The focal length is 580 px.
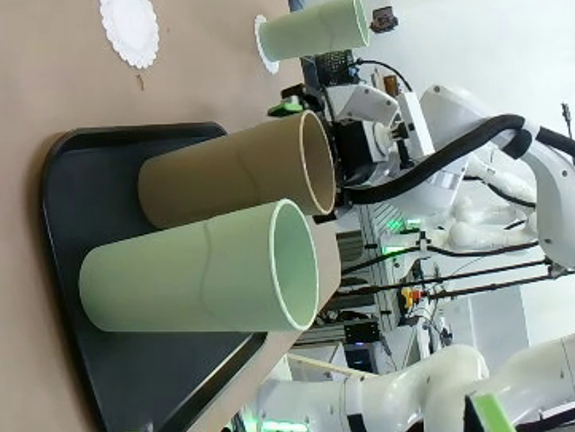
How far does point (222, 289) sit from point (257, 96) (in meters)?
0.516

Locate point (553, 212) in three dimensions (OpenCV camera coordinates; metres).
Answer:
(0.334, -0.003, 0.676)

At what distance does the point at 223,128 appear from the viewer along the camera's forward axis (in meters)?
0.663

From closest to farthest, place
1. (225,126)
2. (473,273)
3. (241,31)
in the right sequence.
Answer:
(225,126)
(241,31)
(473,273)

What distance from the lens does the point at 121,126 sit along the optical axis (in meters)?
0.452

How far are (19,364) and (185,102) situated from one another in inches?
13.92

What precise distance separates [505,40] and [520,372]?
2.644 m

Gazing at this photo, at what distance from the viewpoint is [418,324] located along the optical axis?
2.597m

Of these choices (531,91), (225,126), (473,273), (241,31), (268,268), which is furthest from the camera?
(531,91)

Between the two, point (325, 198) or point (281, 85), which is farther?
point (281, 85)

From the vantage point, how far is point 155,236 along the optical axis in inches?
15.29

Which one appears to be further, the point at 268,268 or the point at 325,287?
the point at 325,287

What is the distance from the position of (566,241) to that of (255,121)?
44.6 centimetres

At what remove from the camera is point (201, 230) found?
0.368 m

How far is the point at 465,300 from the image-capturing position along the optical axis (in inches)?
105.91

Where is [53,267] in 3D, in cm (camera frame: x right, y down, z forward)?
(-15.7, 3.4, 36.6)

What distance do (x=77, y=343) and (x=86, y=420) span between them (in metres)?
0.058

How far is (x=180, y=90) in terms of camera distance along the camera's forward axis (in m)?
0.595

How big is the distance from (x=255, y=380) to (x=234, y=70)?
393 mm

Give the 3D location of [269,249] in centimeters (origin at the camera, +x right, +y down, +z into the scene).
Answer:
(-1.0, 1.9, 33.6)

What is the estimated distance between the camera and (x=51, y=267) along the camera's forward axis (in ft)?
1.240

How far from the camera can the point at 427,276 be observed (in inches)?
98.22
